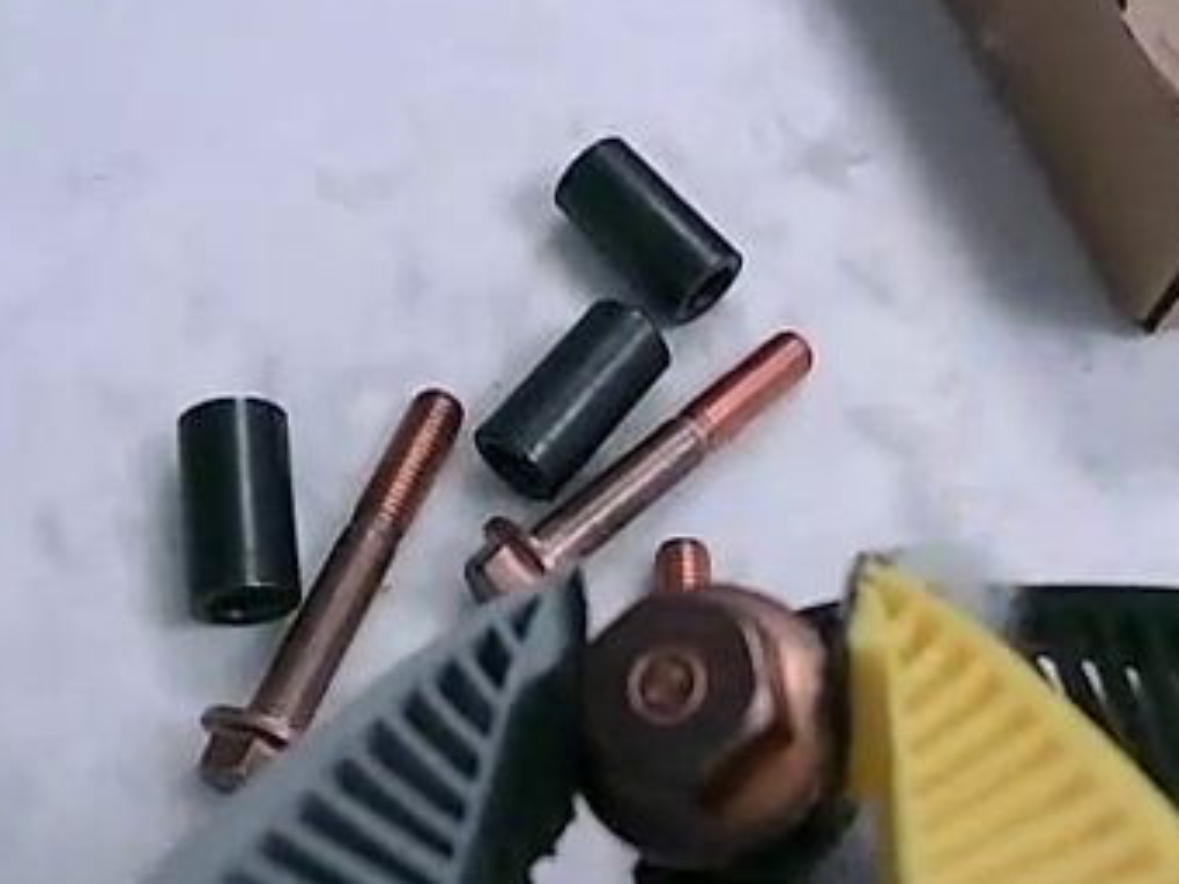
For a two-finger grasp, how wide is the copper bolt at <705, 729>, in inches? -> Approx. 0.8 inches.
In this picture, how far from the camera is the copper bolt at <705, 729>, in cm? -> Approx. 11.7 centimeters.
